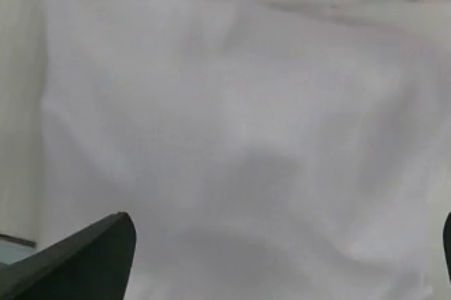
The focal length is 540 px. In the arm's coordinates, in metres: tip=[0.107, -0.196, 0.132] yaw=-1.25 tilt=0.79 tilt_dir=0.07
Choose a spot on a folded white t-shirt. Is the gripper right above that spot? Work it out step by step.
Folded white t-shirt: pixel (248, 170)
Going straight down, the gripper lands at: (221, 167)
Gap right in the image ≈ 0.014 m
Gap up in the image ≈ -0.002 m
Image right, in the arm's axes = (cos(yaw), sin(yaw)) = (cos(-1.25), sin(-1.25)) = (0.315, -0.949)
Image up, in the arm's axes = (-sin(yaw), cos(yaw)) = (0.949, 0.315)
Move = gap right * image right + gap up * image up = 0.014 * (0.315, -0.949) + (-0.002) * (0.949, 0.315) = (0.003, -0.014) m
Goal = tip + move = (0.107, -0.196) + (0.003, -0.014) = (0.110, -0.210) m
Length of the move = sqrt(0.003^2 + (-0.014)^2) = 0.014 m
Lined up (within 0.02 m)? 0.014 < 0.02, so yes
